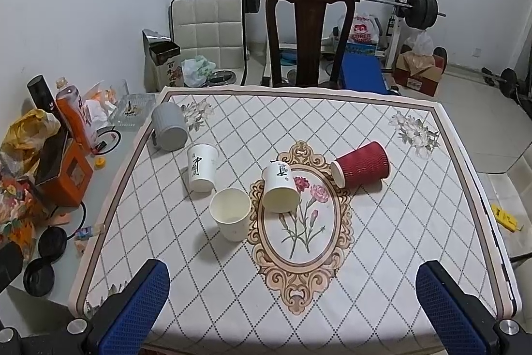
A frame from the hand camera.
> The white paper cup at 230,205 stays where it is. Does the grey cup at 171,135 need to move up or down in the image to get there? Answer in JSON.
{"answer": "down"}
> Does the red ribbed cup at 365,165 measure less than 0.05 m in width? Answer in JSON.
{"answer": false}
> To put the grey cup at 171,135 where the red ribbed cup at 365,165 is, should it go right or left in the photo? Answer in JSON.
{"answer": "right"}
> Toward which side of the frame must the red ribbed cup at 365,165 be moved to get to the white paper cup at 230,205? Say left or right. Answer in JSON.
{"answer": "left"}
